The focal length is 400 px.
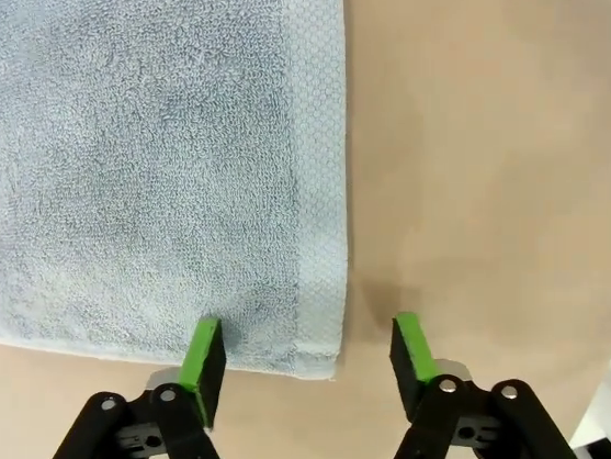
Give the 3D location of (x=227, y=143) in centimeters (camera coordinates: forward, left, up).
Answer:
(13.0, 2.6, 2.9)

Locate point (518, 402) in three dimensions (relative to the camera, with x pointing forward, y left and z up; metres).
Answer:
(0.089, -0.057, -0.046)

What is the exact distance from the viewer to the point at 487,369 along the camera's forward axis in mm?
168

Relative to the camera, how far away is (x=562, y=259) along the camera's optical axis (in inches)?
5.77

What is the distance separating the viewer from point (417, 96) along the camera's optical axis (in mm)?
124

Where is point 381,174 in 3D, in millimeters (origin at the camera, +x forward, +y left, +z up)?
(134, -26, 19)

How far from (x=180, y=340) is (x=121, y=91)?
103 mm

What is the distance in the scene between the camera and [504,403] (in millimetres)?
89

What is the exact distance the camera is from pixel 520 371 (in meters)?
0.170

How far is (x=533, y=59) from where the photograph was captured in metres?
0.117

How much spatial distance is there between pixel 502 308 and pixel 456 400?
76 mm

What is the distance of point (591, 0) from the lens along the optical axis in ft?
0.347

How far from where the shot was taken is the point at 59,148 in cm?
12.9

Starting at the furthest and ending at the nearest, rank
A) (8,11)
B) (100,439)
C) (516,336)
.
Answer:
(516,336)
(8,11)
(100,439)

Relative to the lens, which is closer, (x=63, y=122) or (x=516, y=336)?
(x=63, y=122)

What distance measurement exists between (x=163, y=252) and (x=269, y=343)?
0.186 ft

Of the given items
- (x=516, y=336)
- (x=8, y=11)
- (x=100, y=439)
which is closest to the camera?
(x=100, y=439)

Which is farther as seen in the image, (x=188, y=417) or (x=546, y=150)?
(x=546, y=150)

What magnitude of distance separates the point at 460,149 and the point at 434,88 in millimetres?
23

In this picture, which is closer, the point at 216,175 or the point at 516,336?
the point at 216,175

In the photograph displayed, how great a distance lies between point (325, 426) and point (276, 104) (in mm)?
150

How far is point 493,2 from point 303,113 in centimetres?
7.8

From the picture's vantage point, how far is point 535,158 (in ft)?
0.429
